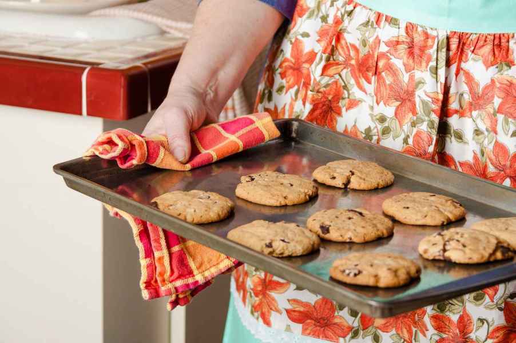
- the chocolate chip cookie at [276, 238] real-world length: 7.8 cm.
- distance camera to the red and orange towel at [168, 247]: 98.1 cm.
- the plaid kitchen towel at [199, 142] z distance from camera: 107.0 cm.
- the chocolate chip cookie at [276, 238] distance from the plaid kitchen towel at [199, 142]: 21.6 cm.
